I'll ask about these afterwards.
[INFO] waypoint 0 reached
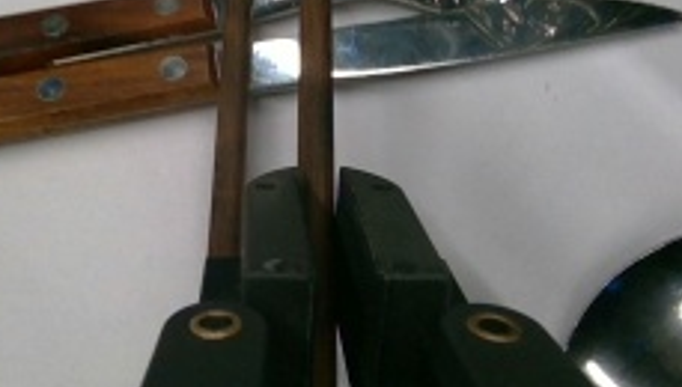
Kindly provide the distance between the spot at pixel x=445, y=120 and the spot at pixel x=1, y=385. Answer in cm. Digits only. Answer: 10.7
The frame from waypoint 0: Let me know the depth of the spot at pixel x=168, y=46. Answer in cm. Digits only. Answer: 14.1
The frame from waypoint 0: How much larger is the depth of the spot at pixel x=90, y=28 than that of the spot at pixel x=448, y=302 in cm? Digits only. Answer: 6.4
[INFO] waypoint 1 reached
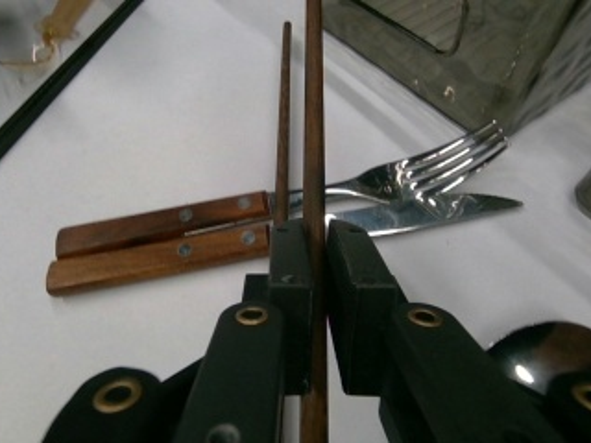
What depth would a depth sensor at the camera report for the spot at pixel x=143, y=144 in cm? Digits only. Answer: 21.4
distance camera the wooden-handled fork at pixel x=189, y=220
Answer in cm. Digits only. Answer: 17.3
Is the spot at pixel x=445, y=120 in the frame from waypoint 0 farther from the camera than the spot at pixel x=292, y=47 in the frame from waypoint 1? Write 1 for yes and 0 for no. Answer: 0
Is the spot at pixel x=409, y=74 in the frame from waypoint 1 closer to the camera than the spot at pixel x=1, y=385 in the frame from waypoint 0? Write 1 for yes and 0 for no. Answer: 0
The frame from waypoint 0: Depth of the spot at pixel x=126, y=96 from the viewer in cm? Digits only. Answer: 13.4
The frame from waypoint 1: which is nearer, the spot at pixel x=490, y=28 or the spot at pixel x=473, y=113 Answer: spot at pixel x=490, y=28
